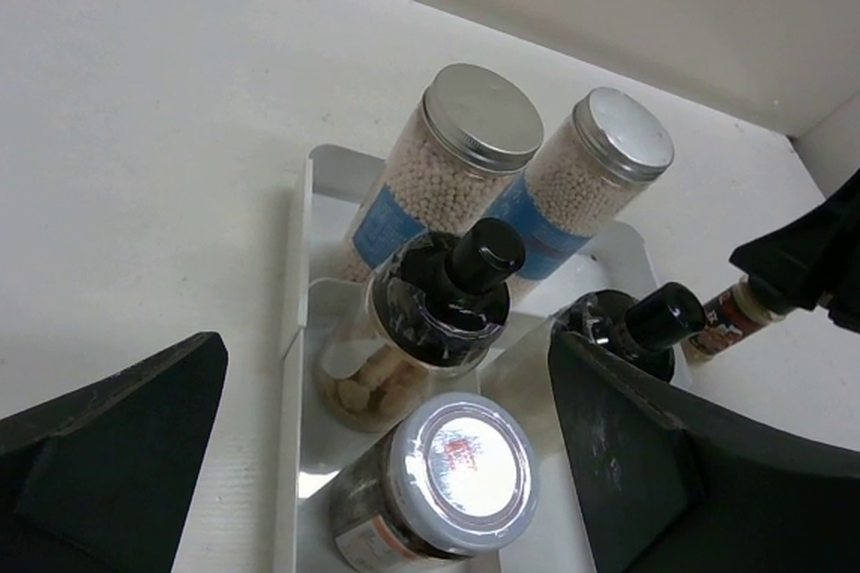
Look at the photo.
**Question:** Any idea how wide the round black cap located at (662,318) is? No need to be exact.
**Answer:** around 3 cm

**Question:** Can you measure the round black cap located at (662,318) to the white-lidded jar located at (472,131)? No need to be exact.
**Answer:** around 11 cm

